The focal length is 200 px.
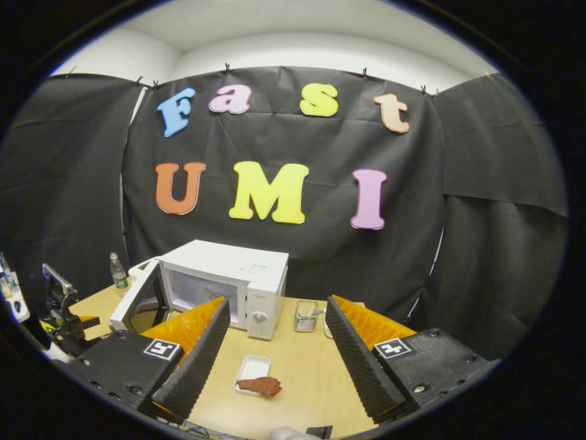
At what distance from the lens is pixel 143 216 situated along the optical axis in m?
0.87

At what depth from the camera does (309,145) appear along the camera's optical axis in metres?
0.83

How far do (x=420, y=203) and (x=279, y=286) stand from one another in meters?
0.78

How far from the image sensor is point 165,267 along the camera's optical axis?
51.7 cm

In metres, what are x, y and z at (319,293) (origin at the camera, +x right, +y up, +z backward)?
(0.140, -0.409, -0.902)

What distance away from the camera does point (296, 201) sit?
871 millimetres

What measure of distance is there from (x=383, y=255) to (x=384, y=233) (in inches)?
4.65

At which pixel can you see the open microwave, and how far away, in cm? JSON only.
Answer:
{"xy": [226, 268], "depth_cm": 54.6}

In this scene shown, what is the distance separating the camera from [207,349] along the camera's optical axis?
76mm

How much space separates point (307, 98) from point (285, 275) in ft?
2.96

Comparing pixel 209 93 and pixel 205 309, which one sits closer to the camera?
pixel 205 309

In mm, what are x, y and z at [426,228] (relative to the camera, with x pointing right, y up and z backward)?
(673, -43, -805)

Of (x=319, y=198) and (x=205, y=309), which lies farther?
(x=319, y=198)

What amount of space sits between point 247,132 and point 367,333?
3.122ft

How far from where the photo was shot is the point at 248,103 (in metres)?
0.79

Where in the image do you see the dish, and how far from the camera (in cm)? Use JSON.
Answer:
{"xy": [251, 369], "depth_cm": 36.6}

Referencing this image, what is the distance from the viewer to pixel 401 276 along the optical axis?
855 millimetres

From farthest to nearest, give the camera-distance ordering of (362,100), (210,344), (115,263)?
(362,100)
(115,263)
(210,344)

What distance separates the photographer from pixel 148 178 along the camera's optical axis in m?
0.85
